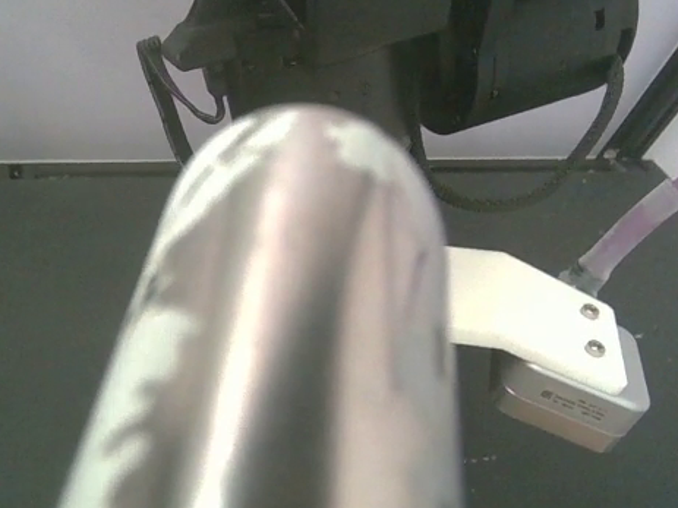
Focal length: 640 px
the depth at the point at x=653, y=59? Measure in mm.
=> Roughly 693 millimetres from the viewpoint.
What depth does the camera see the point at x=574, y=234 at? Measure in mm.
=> About 584 millimetres.
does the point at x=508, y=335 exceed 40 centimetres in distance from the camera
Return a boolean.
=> false
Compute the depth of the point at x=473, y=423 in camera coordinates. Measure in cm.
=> The point at x=473, y=423 sits about 40.9 centimetres away.
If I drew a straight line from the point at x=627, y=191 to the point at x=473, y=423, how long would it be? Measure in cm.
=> Estimated: 36.2 centimetres.
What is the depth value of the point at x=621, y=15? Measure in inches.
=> I'd say 8.2 inches.
